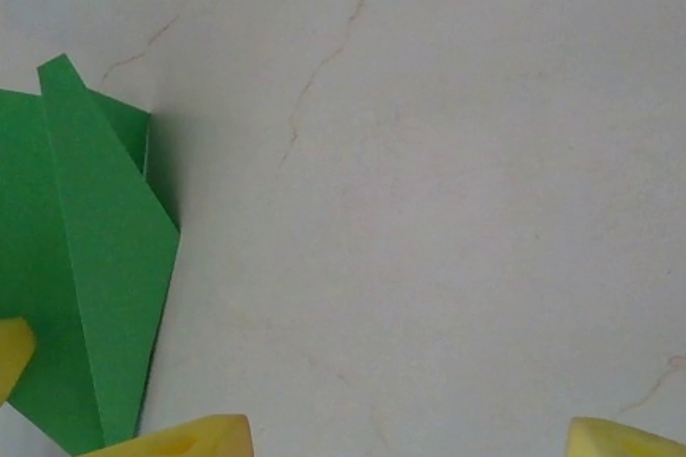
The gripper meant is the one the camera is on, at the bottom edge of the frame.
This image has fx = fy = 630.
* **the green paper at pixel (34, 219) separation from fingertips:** 25 cm
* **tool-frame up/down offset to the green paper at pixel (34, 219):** down by 5 cm
